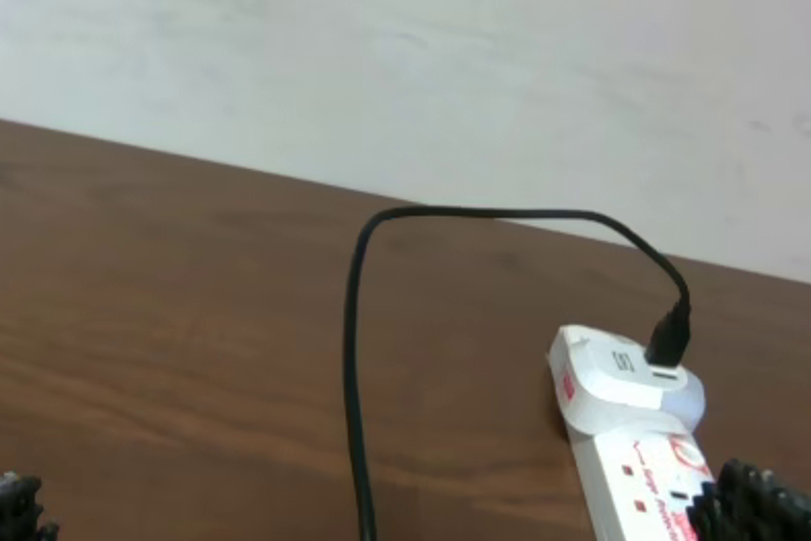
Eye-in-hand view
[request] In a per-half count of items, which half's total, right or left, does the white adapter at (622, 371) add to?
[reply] Right.
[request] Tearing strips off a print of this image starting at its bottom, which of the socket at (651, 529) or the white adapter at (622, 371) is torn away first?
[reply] The socket.
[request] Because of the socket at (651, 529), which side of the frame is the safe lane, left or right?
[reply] Left.
